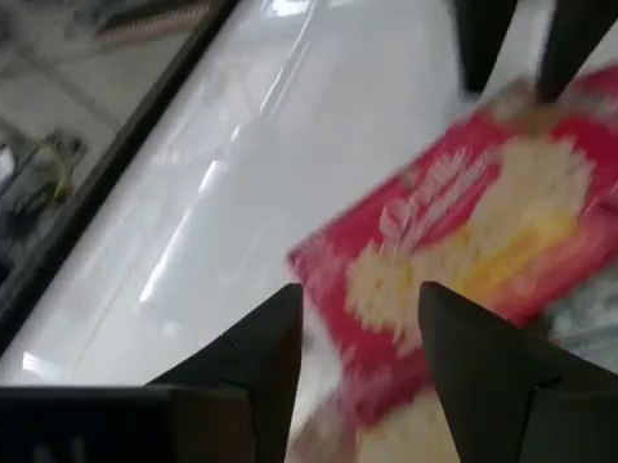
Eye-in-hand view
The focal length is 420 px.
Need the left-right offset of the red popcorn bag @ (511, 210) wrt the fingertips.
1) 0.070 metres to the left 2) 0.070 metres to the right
2
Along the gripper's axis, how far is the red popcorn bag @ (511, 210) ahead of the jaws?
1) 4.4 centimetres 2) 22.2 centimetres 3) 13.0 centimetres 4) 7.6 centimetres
4
